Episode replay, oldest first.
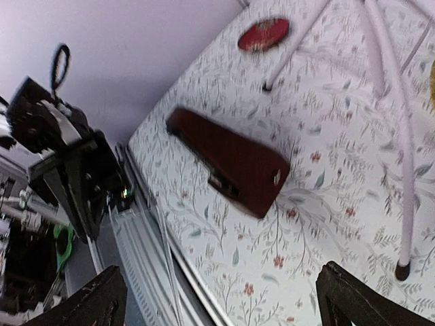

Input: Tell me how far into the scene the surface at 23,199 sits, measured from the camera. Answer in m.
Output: Around 0.994 metres.
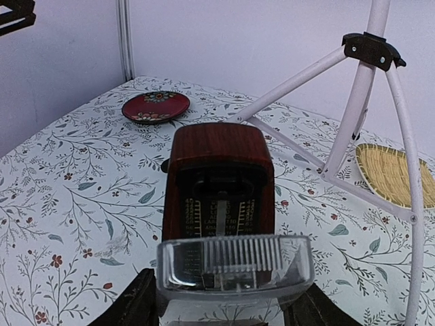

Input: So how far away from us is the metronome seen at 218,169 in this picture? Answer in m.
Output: The camera is 0.084 metres from the metronome seen at 218,169.
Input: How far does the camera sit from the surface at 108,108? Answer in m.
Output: 0.533 metres, roughly.
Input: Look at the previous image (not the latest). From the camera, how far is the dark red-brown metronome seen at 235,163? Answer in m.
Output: 0.284 metres or so.
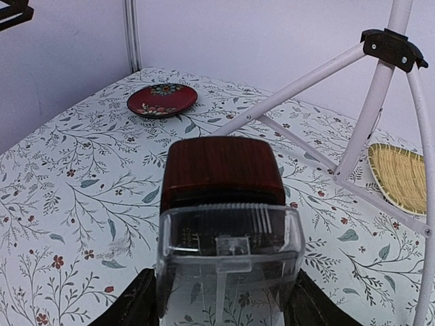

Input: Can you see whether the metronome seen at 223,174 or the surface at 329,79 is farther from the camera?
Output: The surface at 329,79, by depth.
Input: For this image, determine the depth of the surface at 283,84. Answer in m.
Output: That's 0.546 metres.
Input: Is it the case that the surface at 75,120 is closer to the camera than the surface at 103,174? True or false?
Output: False
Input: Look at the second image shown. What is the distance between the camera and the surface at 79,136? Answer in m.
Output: Roughly 0.434 metres.
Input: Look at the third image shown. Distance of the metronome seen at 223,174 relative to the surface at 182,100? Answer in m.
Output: Close to 0.459 metres.
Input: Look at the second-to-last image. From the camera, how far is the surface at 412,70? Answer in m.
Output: About 0.369 metres from the camera.
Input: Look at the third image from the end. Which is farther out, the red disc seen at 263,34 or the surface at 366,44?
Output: Probably the red disc seen at 263,34.
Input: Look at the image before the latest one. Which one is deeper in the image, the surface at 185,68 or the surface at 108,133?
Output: The surface at 185,68, it's more distant.
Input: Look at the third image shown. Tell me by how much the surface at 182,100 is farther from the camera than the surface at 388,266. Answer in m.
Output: Just about 0.280 metres.
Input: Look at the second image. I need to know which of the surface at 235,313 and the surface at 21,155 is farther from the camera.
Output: The surface at 21,155 is further.
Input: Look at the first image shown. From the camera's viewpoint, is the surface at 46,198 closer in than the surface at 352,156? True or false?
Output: True
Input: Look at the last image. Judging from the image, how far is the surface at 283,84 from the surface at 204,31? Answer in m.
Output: 0.255 metres or so.
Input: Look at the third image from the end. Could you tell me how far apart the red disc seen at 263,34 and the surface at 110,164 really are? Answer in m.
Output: They're about 0.537 metres apart.
